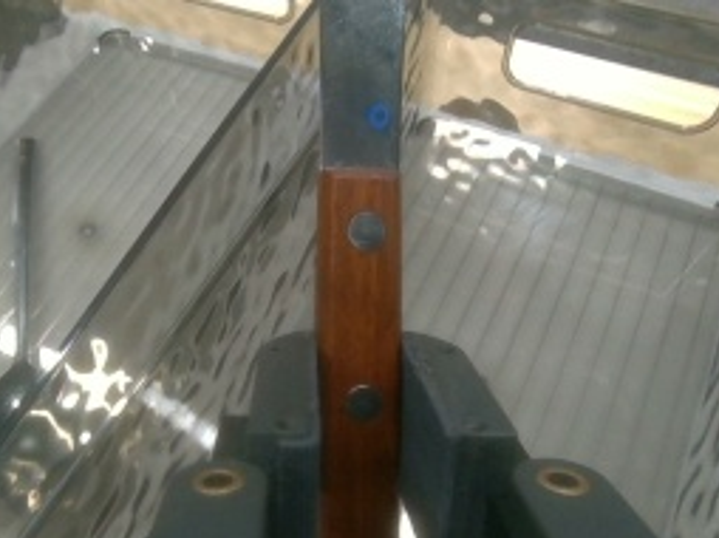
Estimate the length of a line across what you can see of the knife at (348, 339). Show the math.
Actual span ≈ 1.1 cm
Edges: (318, 339), (400, 340)
Span in pixels = √((400 − 318)² + (340 − 339)²) = 82 px
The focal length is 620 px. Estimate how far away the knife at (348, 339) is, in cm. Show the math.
Distance = focal length × actual span ÷ span in pixels = 620 × 1.1 ÷ 82 = 8.3 cm
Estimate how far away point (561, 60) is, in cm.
24.9
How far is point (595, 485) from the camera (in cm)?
6.6
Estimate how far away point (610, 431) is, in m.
0.220
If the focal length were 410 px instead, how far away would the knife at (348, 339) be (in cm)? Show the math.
Distance = focal length × actual span ÷ span in pixels = 410 × 1.1 ÷ 82 = 5.5 cm
